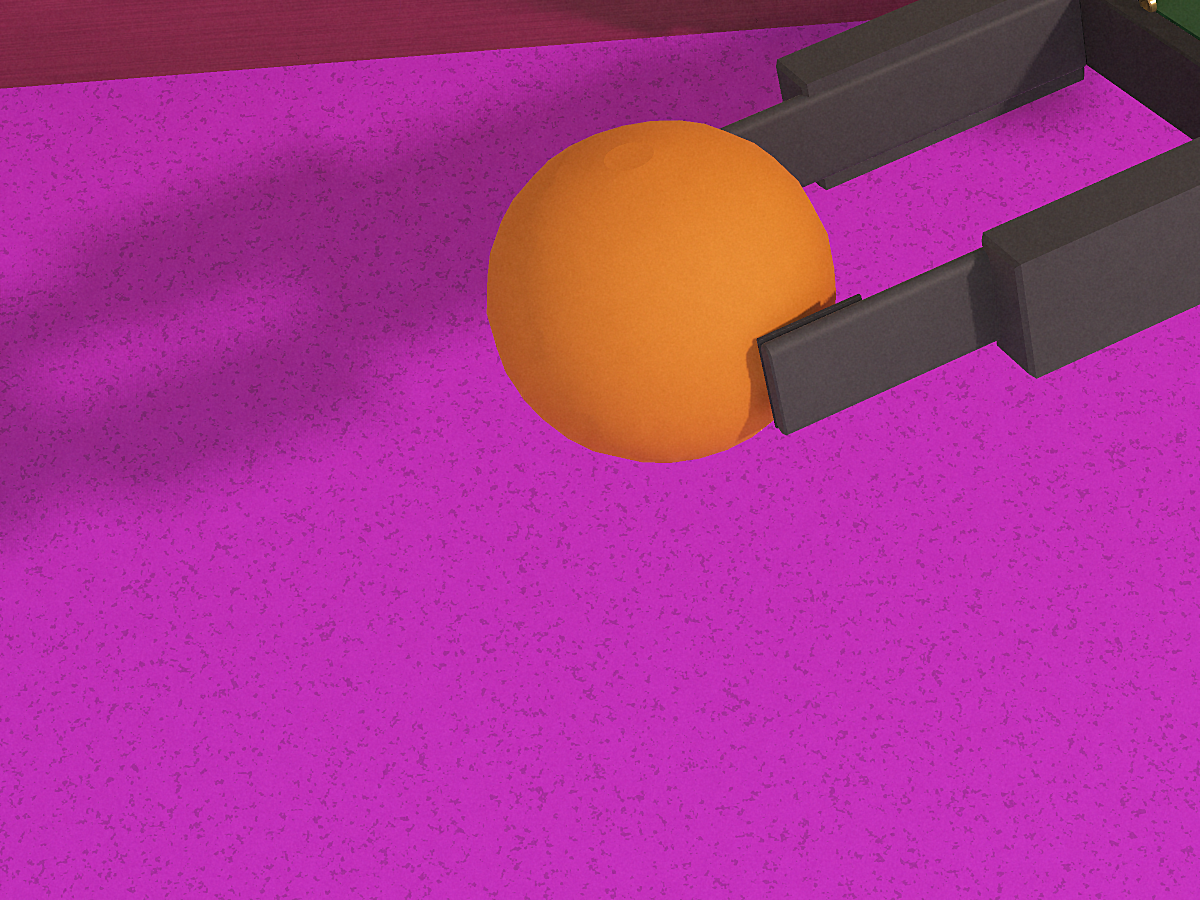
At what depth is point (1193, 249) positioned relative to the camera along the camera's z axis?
20.64 inches

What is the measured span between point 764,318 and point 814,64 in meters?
0.09

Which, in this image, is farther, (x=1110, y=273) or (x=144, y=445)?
(x=144, y=445)

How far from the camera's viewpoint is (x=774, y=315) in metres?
0.52

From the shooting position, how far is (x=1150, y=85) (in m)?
0.58

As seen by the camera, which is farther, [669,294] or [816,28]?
[816,28]

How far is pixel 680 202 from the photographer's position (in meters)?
0.51

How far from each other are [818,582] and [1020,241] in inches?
11.20

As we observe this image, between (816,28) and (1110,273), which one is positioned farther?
(816,28)

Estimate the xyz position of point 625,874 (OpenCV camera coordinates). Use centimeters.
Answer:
(0.7, 11.8, 74.3)

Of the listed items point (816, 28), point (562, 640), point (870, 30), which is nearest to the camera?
point (870, 30)

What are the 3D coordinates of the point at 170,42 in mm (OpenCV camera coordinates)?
(-139, -132, 867)

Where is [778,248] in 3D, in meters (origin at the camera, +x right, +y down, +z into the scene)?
(0.034, -0.039, 0.516)

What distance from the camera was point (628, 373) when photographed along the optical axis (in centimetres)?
51.2

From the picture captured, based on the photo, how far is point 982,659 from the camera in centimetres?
77.4

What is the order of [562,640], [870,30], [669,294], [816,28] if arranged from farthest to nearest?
[816,28] → [562,640] → [870,30] → [669,294]

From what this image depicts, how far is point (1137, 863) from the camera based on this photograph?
2.438 feet

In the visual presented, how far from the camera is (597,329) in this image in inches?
20.10

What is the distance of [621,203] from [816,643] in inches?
11.41

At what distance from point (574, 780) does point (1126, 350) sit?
0.22m

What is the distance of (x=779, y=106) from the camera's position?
578mm

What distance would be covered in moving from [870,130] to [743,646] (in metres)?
0.23

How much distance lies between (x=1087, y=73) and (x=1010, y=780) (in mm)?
254
